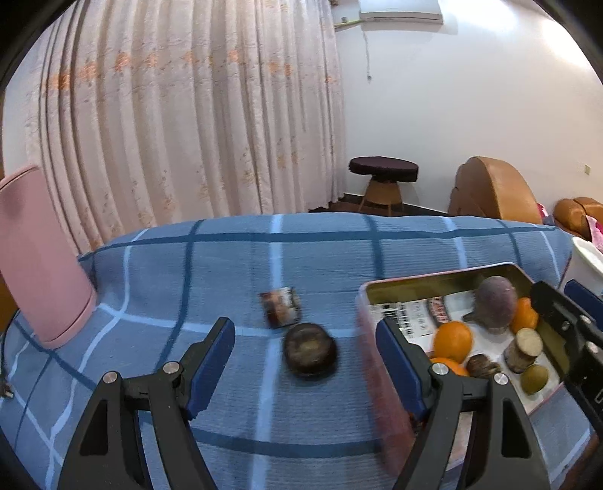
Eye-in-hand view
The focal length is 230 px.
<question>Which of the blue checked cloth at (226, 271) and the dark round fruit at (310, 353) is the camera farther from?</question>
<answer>blue checked cloth</answer>
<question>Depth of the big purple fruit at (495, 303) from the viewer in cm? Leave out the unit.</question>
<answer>15.5</answer>
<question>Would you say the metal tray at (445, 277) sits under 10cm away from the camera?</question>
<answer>No</answer>
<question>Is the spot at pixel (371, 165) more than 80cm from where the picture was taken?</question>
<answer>Yes</answer>
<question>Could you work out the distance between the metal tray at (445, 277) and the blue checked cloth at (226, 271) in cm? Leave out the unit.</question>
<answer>21.8</answer>
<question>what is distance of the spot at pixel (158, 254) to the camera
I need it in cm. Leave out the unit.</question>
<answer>24.6</answer>
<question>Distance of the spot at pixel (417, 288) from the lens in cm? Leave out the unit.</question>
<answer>19.1</answer>
